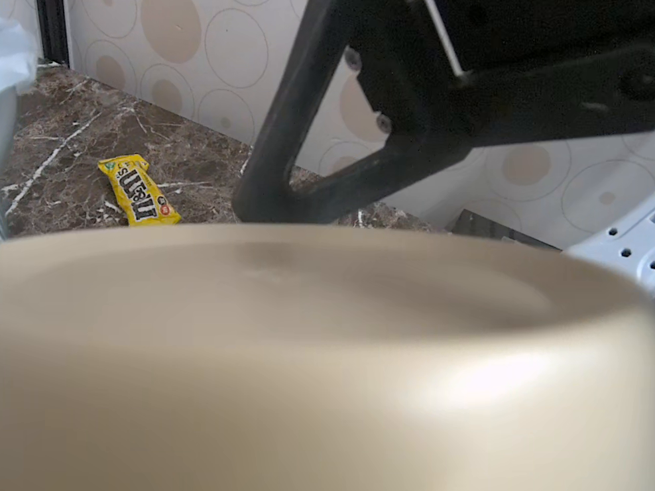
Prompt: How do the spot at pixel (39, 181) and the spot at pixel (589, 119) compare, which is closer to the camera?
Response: The spot at pixel (589, 119).

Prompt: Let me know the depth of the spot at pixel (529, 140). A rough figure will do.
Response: 138 mm.

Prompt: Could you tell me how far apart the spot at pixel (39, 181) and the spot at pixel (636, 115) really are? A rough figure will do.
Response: 560 mm.

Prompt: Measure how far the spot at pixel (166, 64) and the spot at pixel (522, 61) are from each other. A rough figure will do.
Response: 707 mm.

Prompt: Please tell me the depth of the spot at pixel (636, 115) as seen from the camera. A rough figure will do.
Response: 115 mm.

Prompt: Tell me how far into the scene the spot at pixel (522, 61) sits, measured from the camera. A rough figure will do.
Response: 130 mm.

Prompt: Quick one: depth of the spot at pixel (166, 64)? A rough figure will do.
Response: 718 mm.

